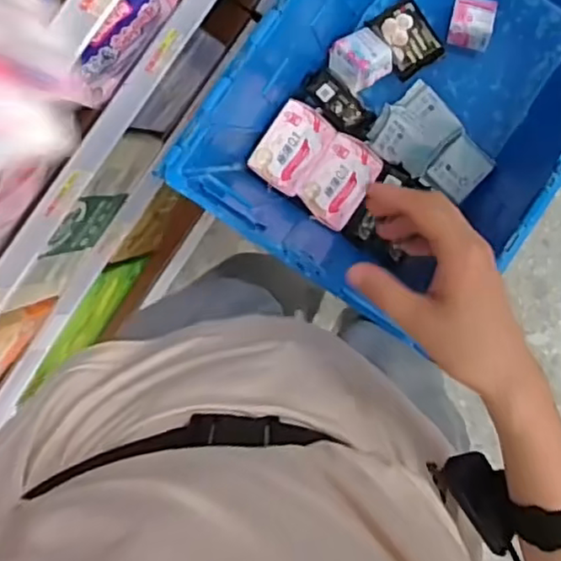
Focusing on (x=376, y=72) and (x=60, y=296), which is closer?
(x=376, y=72)

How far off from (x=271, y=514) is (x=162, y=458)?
0.09m

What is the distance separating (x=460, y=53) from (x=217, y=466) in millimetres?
791

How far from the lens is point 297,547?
0.36 meters

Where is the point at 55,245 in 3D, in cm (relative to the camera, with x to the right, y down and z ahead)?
(-30.6, -6.6, 100.5)

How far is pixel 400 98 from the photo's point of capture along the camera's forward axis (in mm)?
980

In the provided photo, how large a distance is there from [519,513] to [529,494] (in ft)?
0.06

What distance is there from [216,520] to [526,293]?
1294mm

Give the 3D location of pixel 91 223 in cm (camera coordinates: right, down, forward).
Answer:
(-27.4, -10.0, 104.9)

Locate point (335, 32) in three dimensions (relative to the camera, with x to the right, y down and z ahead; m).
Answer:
(0.082, -0.392, 0.950)

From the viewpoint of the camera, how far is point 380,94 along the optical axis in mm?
995

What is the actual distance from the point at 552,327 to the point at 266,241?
3.182 ft

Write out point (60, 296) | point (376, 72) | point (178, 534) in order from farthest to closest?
1. point (60, 296)
2. point (376, 72)
3. point (178, 534)

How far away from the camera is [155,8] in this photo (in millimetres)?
686

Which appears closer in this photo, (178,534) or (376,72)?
(178,534)

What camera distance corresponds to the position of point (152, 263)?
56.72 inches

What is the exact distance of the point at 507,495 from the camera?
46.5 cm

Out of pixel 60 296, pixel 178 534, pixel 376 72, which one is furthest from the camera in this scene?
pixel 60 296

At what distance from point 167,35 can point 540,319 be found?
1.13 meters

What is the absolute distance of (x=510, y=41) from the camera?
0.95 meters

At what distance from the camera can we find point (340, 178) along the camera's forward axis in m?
0.95

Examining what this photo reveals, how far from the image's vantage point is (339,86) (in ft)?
3.09
